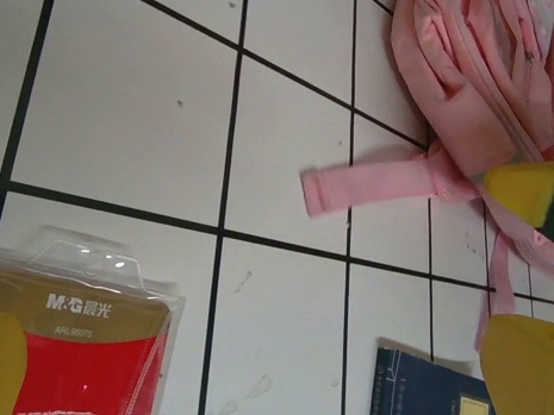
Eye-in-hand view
In order to be centred horizontally, the packet at [68, 365] would have to be shifted to the right.
Horizontal side of the fingertips where the bag at [485, 44] appears: right
In this shot, the vertical image direction of the packet at [68, 365] with respect to the bag at [485, 44] is down.
Pushing the bag at [485, 44] to the packet at [68, 365] moves it, in depth from the camera, closer
